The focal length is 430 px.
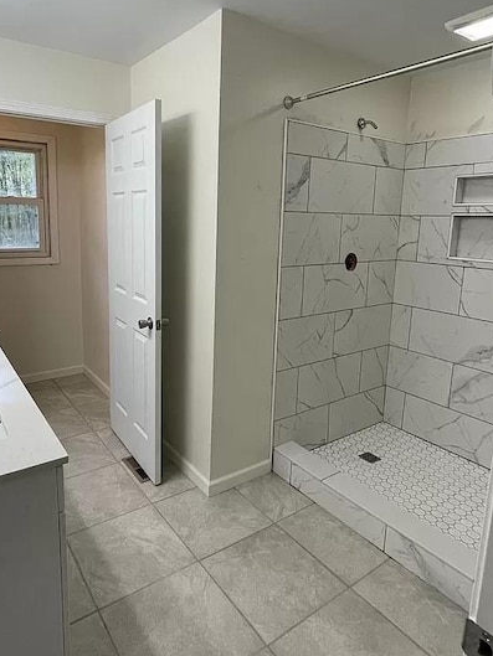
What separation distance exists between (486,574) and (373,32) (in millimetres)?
2310

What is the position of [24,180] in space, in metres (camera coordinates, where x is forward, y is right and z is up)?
(3.43, -1.89, 1.26)

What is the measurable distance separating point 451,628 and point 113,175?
2.62 m

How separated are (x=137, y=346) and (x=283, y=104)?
151 cm

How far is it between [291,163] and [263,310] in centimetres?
79

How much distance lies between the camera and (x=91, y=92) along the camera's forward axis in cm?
240

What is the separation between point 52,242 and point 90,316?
0.73m

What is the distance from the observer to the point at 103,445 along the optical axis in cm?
281

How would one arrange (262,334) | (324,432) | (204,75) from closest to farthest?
(204,75) < (262,334) < (324,432)

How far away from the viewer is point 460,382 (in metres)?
2.79

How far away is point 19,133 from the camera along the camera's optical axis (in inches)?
128

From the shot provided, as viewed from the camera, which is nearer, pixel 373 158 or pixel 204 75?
pixel 204 75

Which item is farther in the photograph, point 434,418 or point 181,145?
point 434,418

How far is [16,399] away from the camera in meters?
1.38

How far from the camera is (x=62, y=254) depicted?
3.69 m

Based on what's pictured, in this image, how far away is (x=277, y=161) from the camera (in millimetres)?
2193

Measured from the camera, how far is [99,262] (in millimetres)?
3399

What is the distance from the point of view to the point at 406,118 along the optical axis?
9.10ft

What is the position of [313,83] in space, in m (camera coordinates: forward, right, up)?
(2.25, 0.35, 1.32)

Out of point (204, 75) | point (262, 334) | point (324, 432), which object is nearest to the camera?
point (204, 75)

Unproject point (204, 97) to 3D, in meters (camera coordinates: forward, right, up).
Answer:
(1.99, -0.21, 1.12)

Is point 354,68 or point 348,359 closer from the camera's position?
point 354,68

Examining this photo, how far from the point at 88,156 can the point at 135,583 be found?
305 cm
